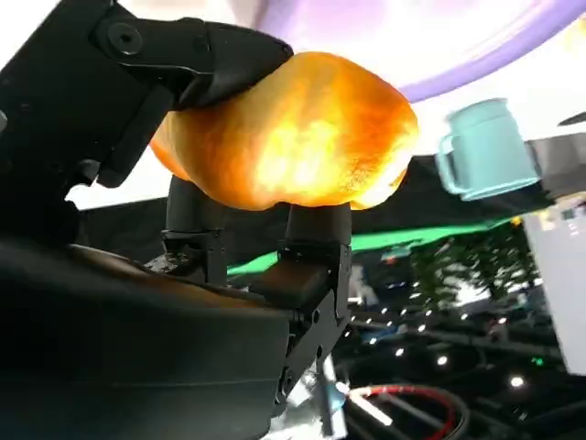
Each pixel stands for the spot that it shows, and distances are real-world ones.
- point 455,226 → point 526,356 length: 366.2 centimetres
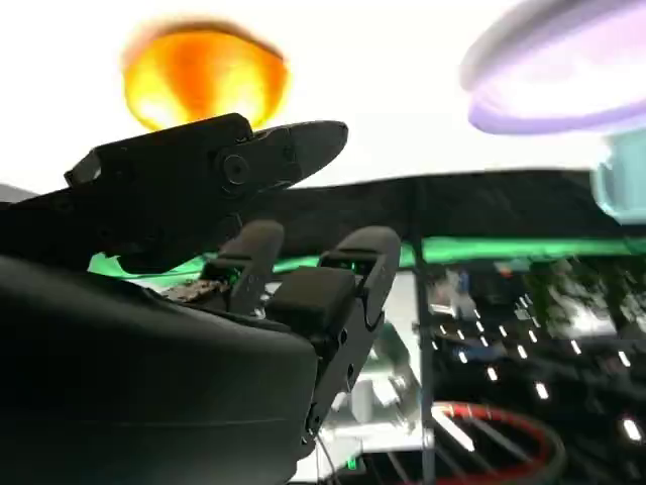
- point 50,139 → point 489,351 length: 469.1 centimetres
